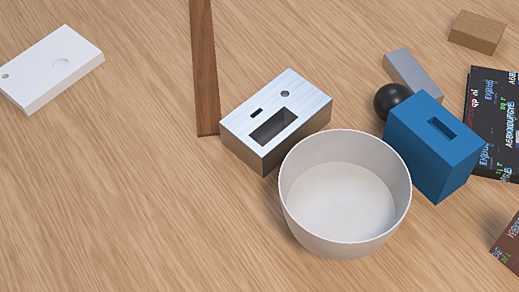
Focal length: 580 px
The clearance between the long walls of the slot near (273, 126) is 0.019 meters.
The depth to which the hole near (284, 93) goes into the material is 0.005 meters.
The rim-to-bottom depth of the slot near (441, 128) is 0.010 meters.
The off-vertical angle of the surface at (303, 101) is 90°.
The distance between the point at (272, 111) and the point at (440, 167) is 0.162 meters.
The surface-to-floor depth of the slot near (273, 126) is 0.029 meters.
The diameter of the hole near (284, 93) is 0.009 meters.
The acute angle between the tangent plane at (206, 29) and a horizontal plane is 0°.
